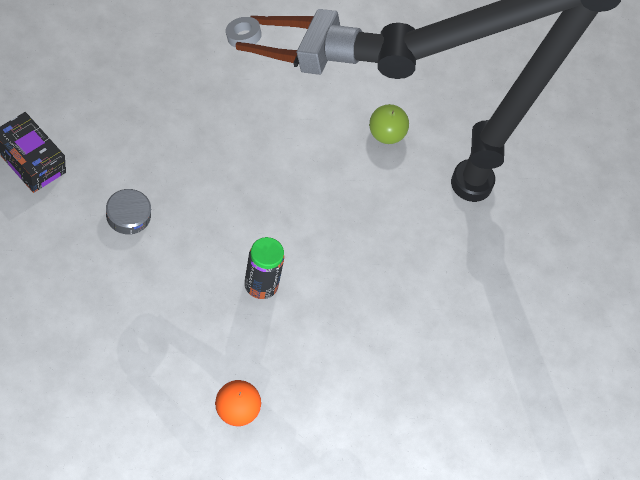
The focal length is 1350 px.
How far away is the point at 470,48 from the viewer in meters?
2.89

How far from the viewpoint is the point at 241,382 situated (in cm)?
237.2

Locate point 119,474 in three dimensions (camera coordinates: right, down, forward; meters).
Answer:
(-0.346, 0.405, 2.332)

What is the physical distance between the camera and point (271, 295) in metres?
2.53

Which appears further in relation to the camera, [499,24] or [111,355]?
[111,355]

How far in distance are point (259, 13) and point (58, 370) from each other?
2.985 feet

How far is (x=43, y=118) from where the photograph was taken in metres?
2.67

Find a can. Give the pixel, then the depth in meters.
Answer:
(128, 211), 2.549 meters

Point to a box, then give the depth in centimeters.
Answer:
(30, 152), 255.3 centimeters

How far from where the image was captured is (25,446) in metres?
2.34

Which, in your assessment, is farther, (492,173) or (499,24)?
(492,173)

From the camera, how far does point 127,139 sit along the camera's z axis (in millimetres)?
2669

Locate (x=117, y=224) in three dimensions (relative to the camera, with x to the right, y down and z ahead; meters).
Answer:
(-0.380, -0.029, 2.537)

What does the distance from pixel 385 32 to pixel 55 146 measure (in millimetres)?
699

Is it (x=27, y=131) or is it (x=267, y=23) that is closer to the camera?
(x=267, y=23)

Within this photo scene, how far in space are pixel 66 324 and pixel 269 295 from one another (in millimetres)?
375

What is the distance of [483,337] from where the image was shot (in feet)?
8.37

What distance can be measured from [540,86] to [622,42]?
0.65 metres

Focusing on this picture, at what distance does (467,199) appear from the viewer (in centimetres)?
268.9
